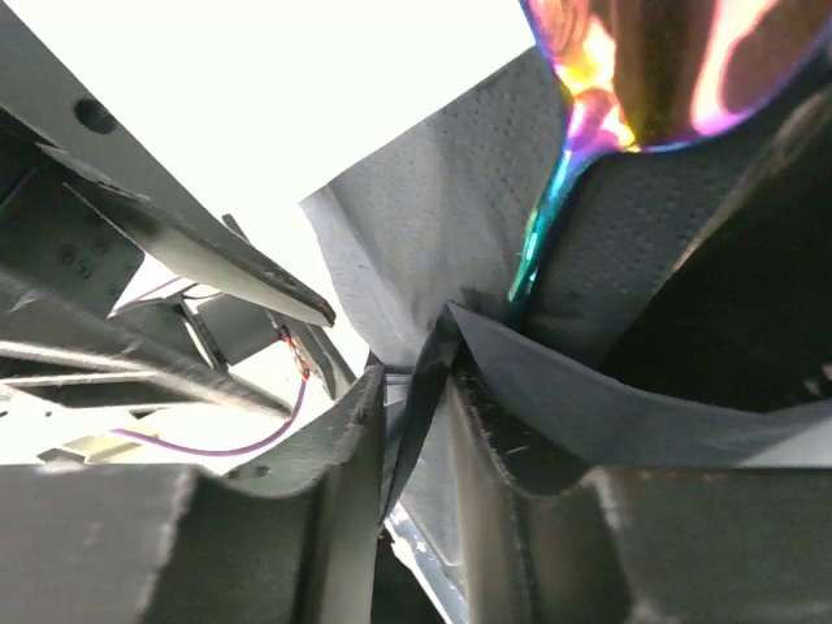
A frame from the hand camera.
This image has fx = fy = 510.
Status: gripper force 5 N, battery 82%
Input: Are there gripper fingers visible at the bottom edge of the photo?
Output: Yes
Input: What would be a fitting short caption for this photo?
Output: Gripper holding dark fabric by an iridescent utensil
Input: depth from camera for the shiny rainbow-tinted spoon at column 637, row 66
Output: Its depth is about 0.056m.
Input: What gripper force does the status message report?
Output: 5 N
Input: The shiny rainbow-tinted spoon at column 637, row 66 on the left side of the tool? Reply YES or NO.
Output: NO
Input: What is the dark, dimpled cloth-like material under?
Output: The shiny metallic utensil
